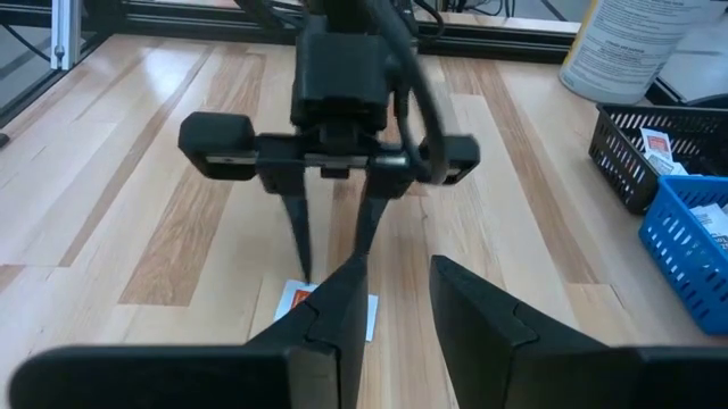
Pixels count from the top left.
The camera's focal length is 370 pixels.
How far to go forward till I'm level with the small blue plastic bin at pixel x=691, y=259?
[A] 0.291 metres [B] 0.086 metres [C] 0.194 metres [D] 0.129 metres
[D]
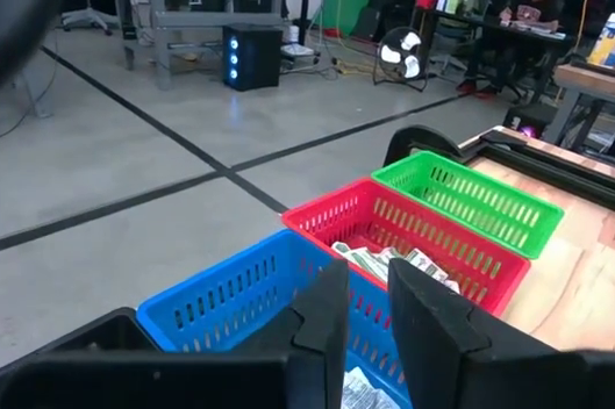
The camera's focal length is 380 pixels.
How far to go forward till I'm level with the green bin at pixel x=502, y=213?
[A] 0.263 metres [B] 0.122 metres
[A]
